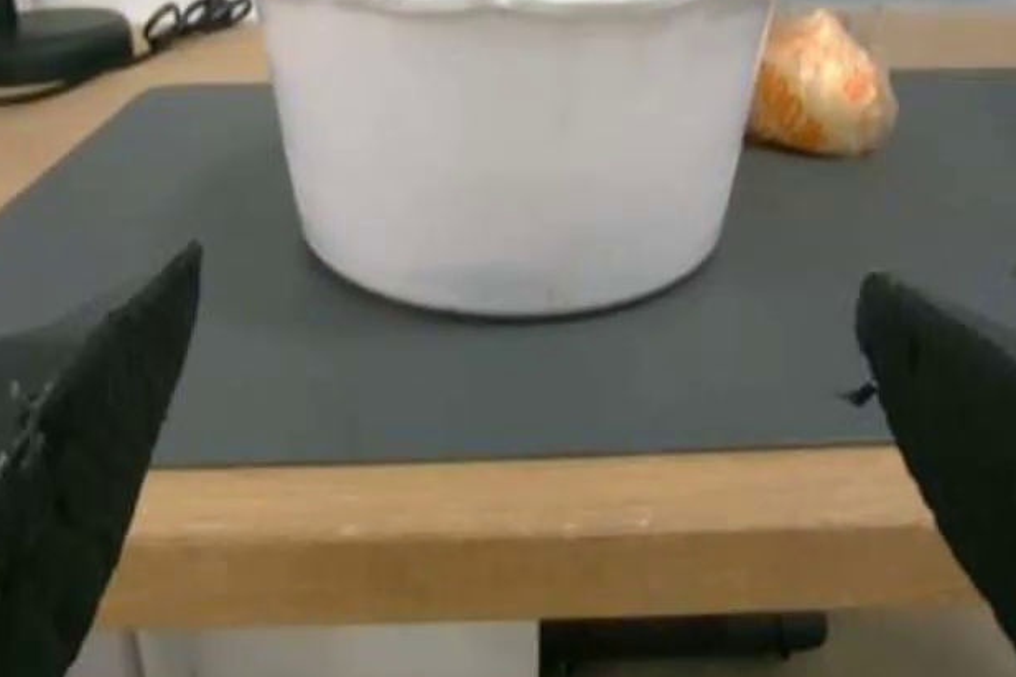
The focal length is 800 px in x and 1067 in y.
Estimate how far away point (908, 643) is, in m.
1.34
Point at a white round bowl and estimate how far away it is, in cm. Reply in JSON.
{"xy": [519, 114], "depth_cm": 27.2}
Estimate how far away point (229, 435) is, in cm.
25.6
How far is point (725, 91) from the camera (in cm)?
30.0
